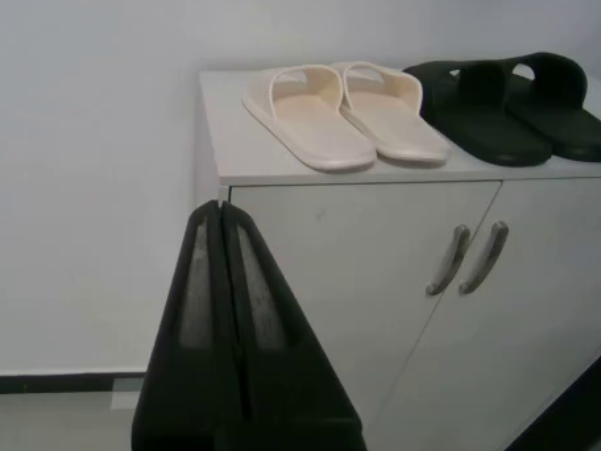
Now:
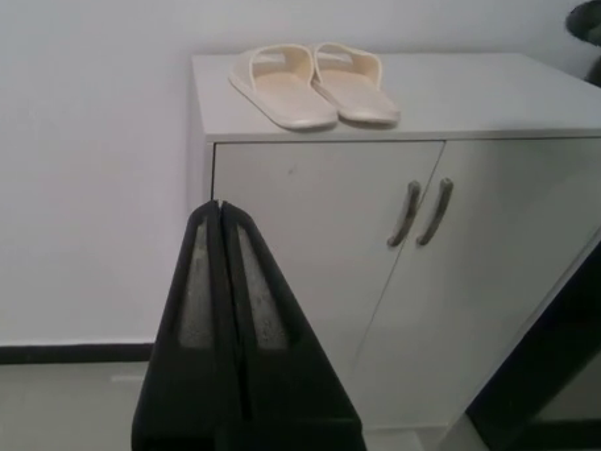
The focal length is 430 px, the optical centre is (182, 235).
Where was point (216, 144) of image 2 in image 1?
[233, 187]
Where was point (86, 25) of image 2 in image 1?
[81, 39]
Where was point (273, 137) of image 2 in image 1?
[301, 180]
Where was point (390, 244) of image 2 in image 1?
[430, 292]
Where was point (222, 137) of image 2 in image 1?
[239, 180]
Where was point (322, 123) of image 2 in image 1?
[358, 164]
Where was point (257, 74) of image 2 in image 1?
[276, 98]
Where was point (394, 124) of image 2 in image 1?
[442, 163]
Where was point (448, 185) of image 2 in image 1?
[502, 229]
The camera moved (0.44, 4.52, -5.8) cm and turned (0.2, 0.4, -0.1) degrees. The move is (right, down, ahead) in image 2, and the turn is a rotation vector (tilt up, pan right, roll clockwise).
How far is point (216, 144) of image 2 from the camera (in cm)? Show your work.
Match in image 1: (233, 187)
Lens distortion: small
Without the rotation = (233, 187) rotated by (-0.2, -0.4, 0.1) degrees = (230, 189)
Parallax in y = 189 - 144 = 45 px
Pixels from centre = 189 - 235 = -46 px
Depth = (focal length * move down - pixels from centre * move ahead) / parallax = (430 * 4.52 - (-46) * (-5.8)) / 45 = (1943.6 - 266.8) / 45 = 1676.8 / 45 = 37.3 cm
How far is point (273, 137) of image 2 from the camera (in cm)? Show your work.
Match in image 1: (301, 180)
Lens distortion: small
Without the rotation = (301, 180) rotated by (-0.2, -0.4, 0.1) degrees = (298, 182)
Parallax in y = 182 - 137 = 45 px
Pixels from centre = 182 - 235 = -53 px
Depth = (focal length * move down - pixels from centre * move ahead) / parallax = (430 * 4.52 - (-53) * (-5.8)) / 45 = (1943.6 - 307.4) / 45 = 1636.2 / 45 = 36.4 cm
